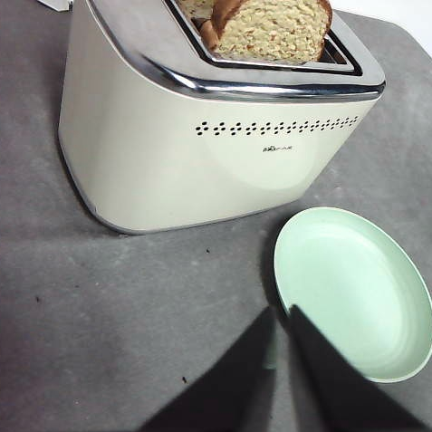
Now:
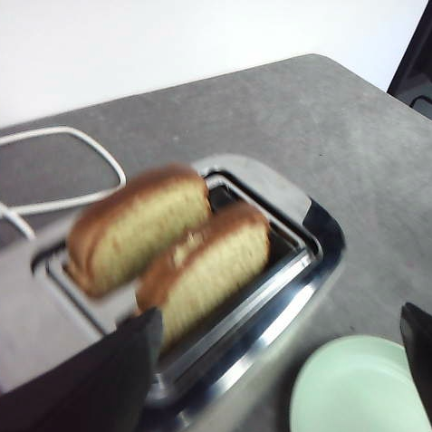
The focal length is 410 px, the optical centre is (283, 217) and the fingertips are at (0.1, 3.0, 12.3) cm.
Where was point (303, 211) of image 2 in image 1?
[358, 50]
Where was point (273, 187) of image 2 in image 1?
[340, 27]
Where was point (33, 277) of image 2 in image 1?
out of view
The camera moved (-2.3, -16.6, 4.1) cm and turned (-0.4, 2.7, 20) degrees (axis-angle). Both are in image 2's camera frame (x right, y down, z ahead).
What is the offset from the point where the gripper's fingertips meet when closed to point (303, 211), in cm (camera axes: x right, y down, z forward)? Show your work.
In image 1: (358, 50)
Lens distortion: small
With the camera's turn undone = (358, 50) rotated by (0.4, -2.7, -20) degrees = (277, 35)
Shift in y = 35 - 211 = -176 px
Pixels from centre = 35 - 217 = -182 px
Depth = (focal length * move down - pixels from centre * move ahead) / shift = (410 * (-16.6) - (-182) * 4.1) / (-176) = (-6806 - (-746.2)) / (-176) = -6059.8 / (-176) = 34.4 cm
Right of the camera = (x - centre x) * depth / focal length = (303 - 283) * 34.4 / 410 = 1.7 cm
Down from the camera = (y - centre y) * depth / focal length = (211 - 217) * 34.4 / 410 = -0.5 cm
Offset = (right, down, depth) - fingertips = (1.7, -0.5, 34.4) - (0.1, 3.0, 12.3) = (1.6, -3.5, 22.1) cm
Between the fingers? no
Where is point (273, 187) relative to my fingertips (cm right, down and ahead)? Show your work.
In image 1: (340, 27)
Lens distortion: small
With the camera's turn undone = (340, 27) rotated by (0.4, -2.7, -20) degrees = (252, 19)
Shift in y = 19 - 187 = -168 px
Pixels from centre = 19 - 217 = -198 px
Depth = (focal length * move down - pixels from centre * move ahead) / shift = (410 * (-16.6) - (-198) * 4.1) / (-168) = (-6806 - (-811.8)) / (-168) = -5994.2 / (-168) = 35.7 cm
Right of the camera = (x - centre x) * depth / focal length = (273 - 283) * 35.7 / 410 = -0.9 cm
Down from the camera = (y - centre y) * depth / focal length = (187 - 217) * 35.7 / 410 = -2.6 cm
Offset = (right, down, depth) - fingertips = (-0.9, -2.6, 35.7) - (0.1, 3.0, 12.3) = (-1.0, -5.6, 23.4) cm
Between the fingers? no
